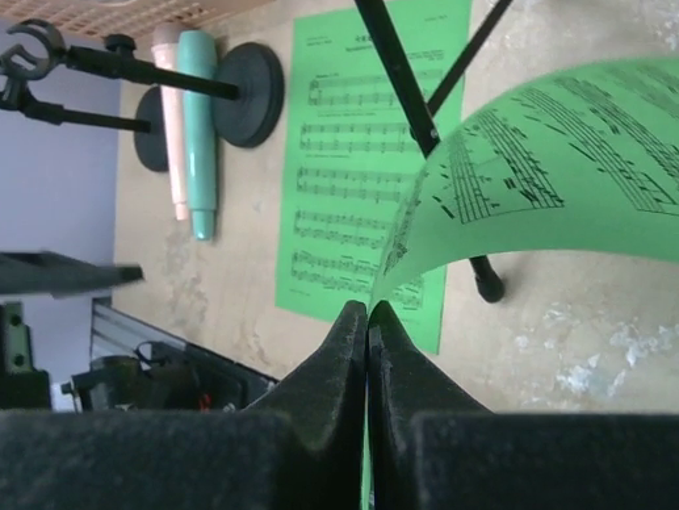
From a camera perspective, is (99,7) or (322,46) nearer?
(322,46)

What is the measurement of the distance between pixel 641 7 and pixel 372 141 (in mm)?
237

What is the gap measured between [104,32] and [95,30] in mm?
13

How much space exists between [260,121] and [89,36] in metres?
0.33

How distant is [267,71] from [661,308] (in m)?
0.43

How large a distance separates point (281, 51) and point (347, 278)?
0.25 m

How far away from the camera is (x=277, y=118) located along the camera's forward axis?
598 mm

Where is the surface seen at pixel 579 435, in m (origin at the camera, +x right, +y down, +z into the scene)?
(0.014, 0.011, 0.033)

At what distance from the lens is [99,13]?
67.1 centimetres

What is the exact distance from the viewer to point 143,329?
81.1 centimetres

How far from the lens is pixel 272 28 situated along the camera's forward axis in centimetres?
60.3

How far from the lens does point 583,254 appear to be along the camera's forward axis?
38.1 centimetres

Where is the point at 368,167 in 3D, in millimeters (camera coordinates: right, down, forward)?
(27, -79, 515)

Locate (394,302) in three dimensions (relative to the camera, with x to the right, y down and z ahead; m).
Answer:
(0.049, 0.042, 0.499)

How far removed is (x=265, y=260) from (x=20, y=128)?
0.43 metres

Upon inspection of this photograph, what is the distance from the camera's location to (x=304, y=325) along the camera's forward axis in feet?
1.91

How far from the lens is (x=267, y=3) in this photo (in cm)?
60.7

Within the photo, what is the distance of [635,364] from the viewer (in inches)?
14.16

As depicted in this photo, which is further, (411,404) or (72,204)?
(72,204)

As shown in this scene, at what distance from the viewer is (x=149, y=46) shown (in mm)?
748

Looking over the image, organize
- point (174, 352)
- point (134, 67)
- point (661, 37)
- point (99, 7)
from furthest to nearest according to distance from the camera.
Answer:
point (174, 352), point (99, 7), point (134, 67), point (661, 37)

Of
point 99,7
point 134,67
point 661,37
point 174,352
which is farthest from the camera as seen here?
point 174,352

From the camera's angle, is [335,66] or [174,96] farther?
[174,96]
